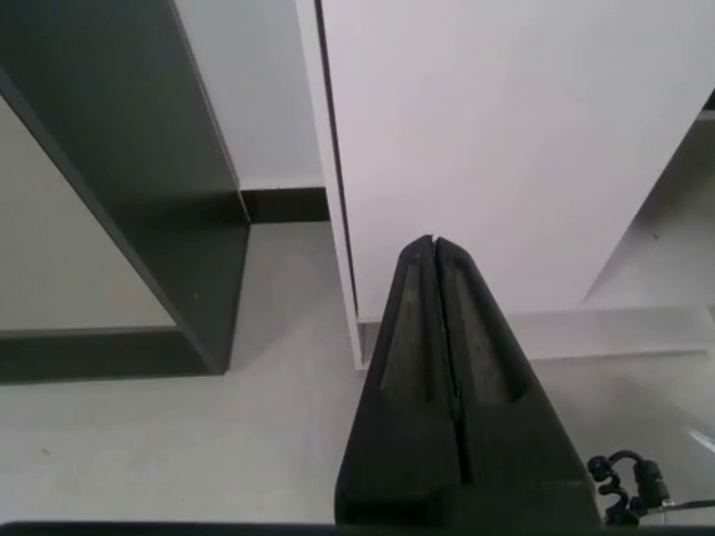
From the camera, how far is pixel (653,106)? 27.6 cm
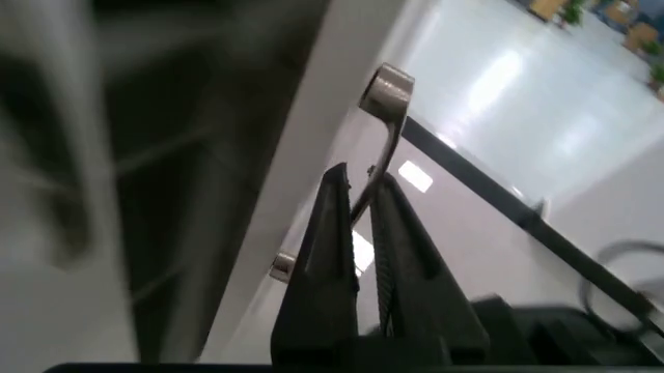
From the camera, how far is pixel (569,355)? 22.3 cm
